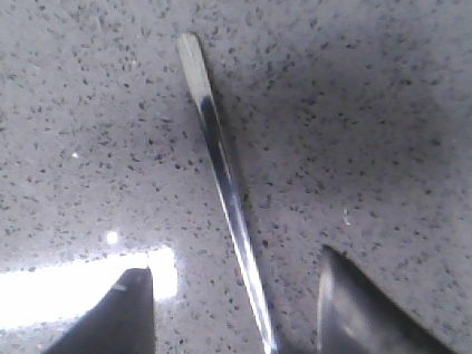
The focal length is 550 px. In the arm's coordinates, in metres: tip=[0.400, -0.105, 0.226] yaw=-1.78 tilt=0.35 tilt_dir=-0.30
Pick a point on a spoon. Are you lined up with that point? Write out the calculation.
Spoon: pixel (237, 223)
Going straight down, the gripper lands at: (231, 228)
Offset right in the picture ≈ 0.003 m
Offset up in the picture ≈ 0.002 m
Picture right, in the arm's axes = (cos(yaw), sin(yaw)) = (cos(-1.78), sin(-1.78)) = (-0.208, -0.978)
Picture up, in the arm's axes = (-sin(yaw), cos(yaw)) = (0.978, -0.208)
Move = offset right · picture right + offset up · picture up = 0.003 · (-0.208, -0.978) + 0.002 · (0.978, -0.208) = (0.001, -0.003) m
Goal = tip + move = (0.400, -0.105) + (0.001, -0.003) = (0.401, -0.108) m
Distance to move = √(0.001² + (-0.003)²) = 0.003 m
Lined up (within 0.02 m)? 0.003 < 0.02, so yes
